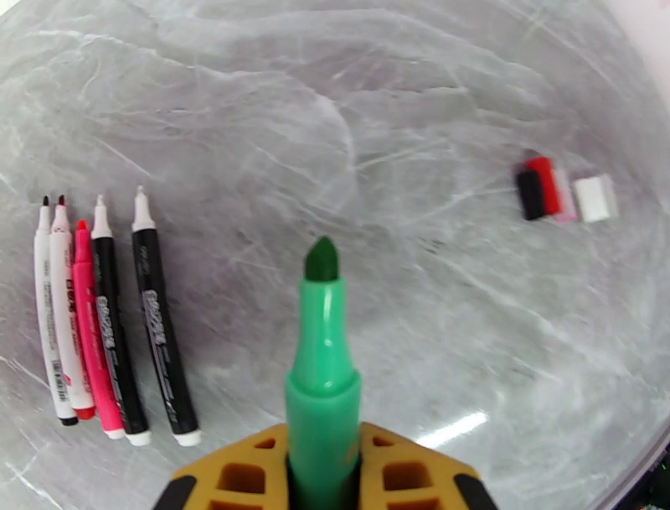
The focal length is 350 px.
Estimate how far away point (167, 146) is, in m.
0.180
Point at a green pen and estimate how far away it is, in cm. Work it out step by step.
Location: (322, 385)
Opposite edges: (287, 373), (358, 373)
Apparent span = 358 − 287 = 71 px
Physical span ≈ 1.3 cm
Distance = focal length × physical span / apparent span = 350 × 1.3 / 71 = 6.4 cm
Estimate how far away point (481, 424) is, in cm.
18.4
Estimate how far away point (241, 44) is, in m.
0.192
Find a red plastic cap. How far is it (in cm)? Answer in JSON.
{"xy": [82, 413], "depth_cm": 14.4}
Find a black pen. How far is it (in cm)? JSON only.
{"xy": [159, 328], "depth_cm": 15.6}
